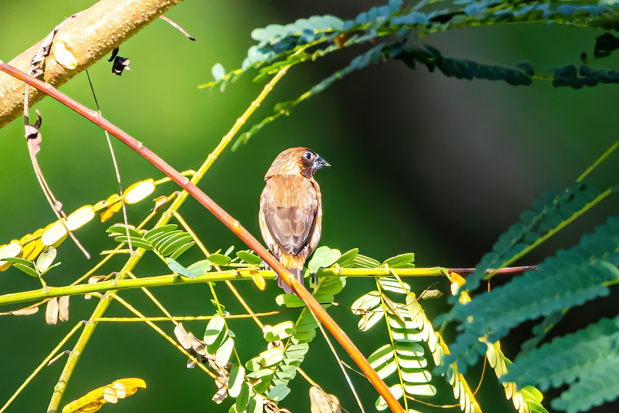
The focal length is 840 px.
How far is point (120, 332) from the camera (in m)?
0.757
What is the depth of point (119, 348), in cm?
75.3
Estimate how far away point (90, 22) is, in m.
0.491
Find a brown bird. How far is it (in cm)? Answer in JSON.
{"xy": [291, 209], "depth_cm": 58.9}
